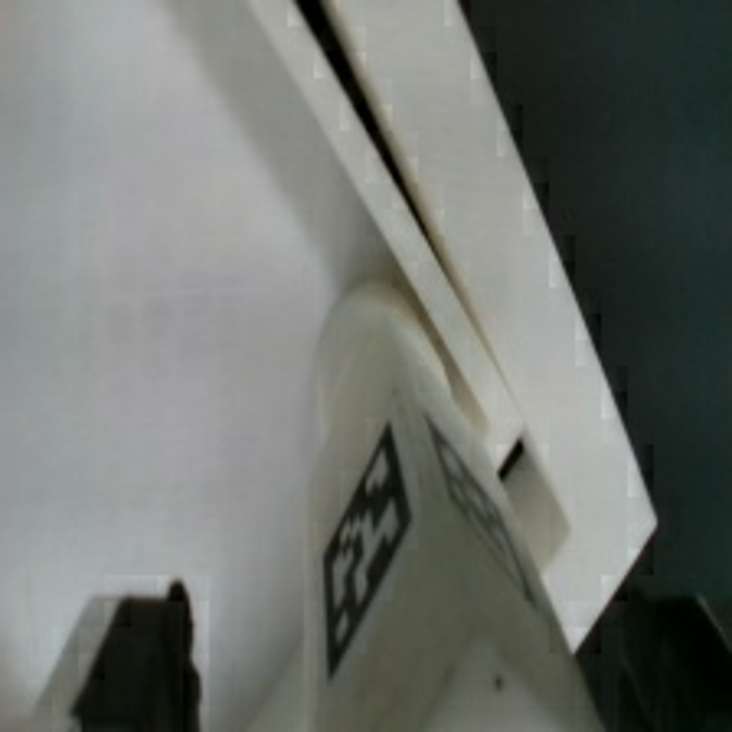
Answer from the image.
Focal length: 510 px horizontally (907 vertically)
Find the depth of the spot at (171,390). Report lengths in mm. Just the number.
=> 145
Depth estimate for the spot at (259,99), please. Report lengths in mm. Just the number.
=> 135
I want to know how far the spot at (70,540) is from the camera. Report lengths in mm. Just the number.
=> 148
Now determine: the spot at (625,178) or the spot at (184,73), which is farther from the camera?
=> spot at (625,178)
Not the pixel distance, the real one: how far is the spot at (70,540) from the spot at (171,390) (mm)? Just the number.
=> 39
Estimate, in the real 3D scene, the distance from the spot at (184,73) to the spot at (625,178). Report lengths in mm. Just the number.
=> 128
